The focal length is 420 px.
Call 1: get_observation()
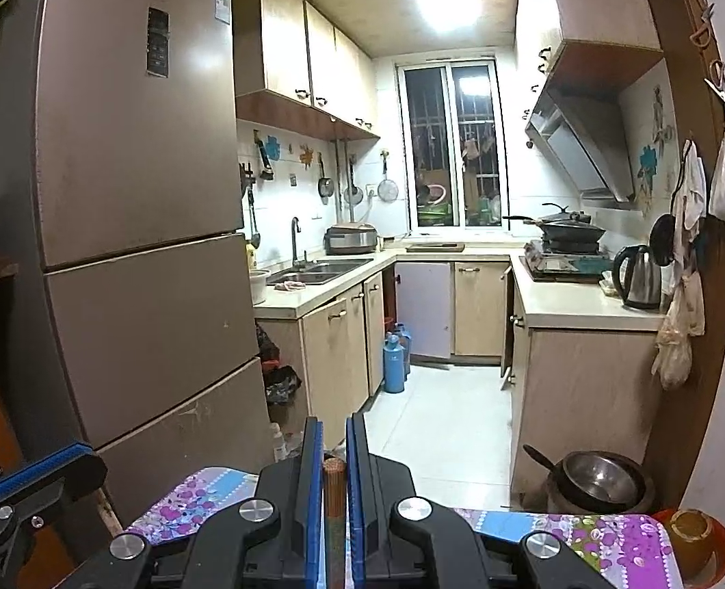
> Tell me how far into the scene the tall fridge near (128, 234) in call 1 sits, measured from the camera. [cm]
Around 72.2 centimetres.
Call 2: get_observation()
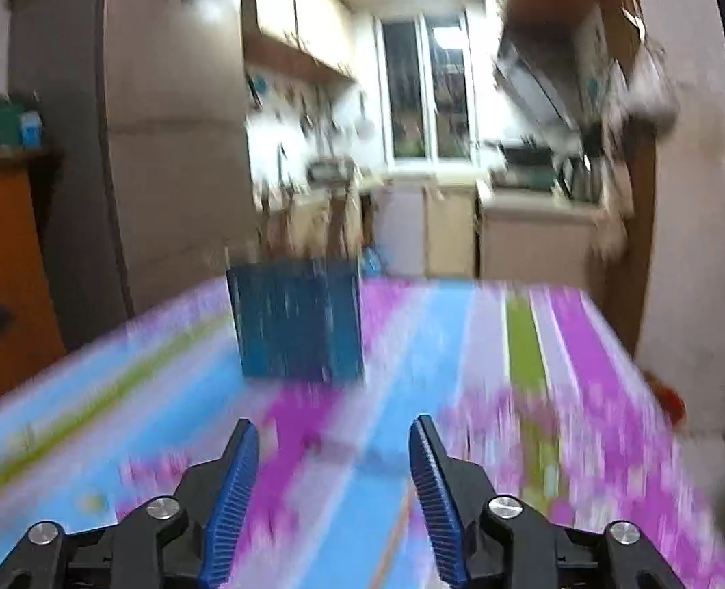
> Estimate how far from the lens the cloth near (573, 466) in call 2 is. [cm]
Around 29.3 centimetres.
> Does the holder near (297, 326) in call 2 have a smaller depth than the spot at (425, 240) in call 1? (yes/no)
Yes.
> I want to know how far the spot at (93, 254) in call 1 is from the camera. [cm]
Around 64.9 centimetres.
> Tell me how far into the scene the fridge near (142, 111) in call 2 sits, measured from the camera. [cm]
Around 85.5 centimetres.
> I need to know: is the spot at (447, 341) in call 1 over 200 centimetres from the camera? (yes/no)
Yes.
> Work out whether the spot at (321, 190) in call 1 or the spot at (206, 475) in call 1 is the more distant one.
The spot at (321, 190) in call 1.
